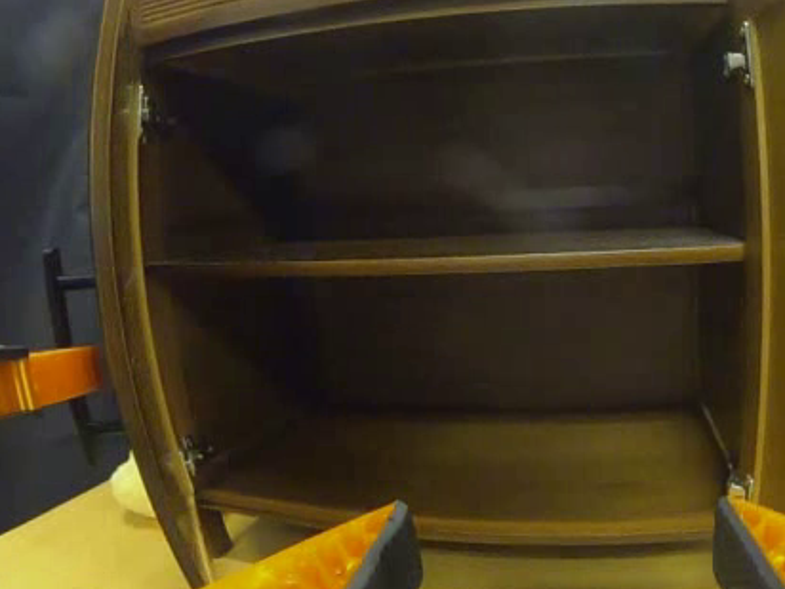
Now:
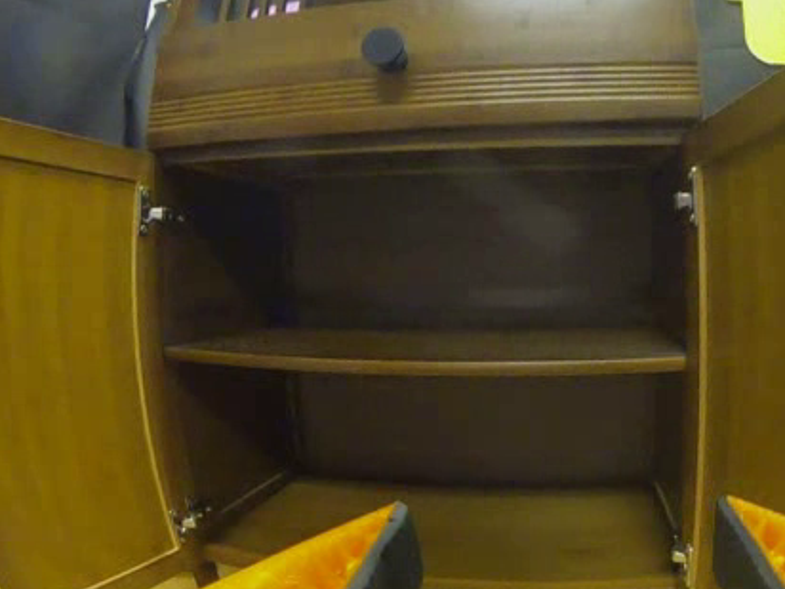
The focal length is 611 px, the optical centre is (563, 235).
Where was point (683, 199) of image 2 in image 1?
[733, 60]
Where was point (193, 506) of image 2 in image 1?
[193, 443]
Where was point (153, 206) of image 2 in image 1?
[140, 109]
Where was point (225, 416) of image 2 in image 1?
[228, 339]
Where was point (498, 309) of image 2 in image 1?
[525, 214]
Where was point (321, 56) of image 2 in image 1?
out of view
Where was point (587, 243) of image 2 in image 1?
[622, 138]
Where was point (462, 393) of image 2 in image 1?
[488, 311]
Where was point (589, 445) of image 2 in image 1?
[629, 366]
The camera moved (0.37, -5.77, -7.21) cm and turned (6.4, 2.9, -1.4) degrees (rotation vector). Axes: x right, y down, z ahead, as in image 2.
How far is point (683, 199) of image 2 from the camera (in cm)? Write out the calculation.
In image 1: (733, 60)
Lens distortion: too large to triangulate
Depth ≈ 50.7 cm
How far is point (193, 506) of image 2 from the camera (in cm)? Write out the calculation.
In image 1: (193, 443)
Lens distortion: too large to triangulate
Depth ≈ 51.9 cm
